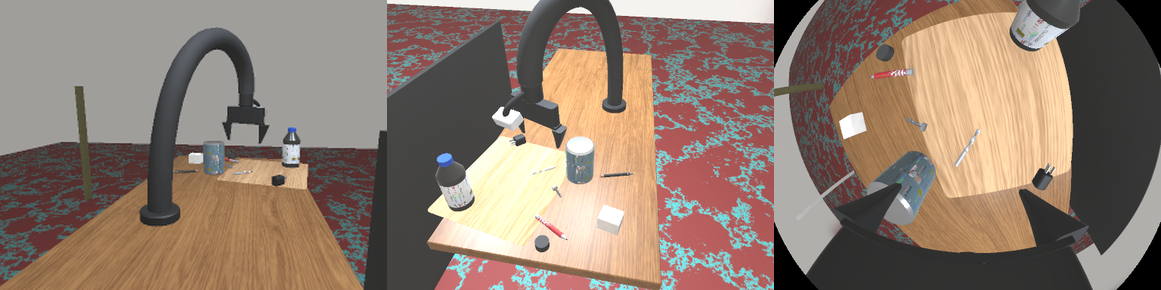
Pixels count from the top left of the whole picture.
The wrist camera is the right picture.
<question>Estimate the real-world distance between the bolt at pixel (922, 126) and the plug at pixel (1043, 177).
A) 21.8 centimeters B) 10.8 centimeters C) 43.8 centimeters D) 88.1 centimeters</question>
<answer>A</answer>
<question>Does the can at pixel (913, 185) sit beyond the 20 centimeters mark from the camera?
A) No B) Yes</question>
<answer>A</answer>
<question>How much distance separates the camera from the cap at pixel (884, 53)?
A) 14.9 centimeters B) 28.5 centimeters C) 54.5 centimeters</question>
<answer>A</answer>
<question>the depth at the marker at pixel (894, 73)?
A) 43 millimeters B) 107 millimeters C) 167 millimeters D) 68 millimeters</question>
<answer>C</answer>
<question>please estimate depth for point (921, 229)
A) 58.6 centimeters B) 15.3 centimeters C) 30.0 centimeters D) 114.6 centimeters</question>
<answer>C</answer>
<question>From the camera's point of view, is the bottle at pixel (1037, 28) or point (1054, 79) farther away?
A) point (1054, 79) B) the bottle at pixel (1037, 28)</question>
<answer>A</answer>
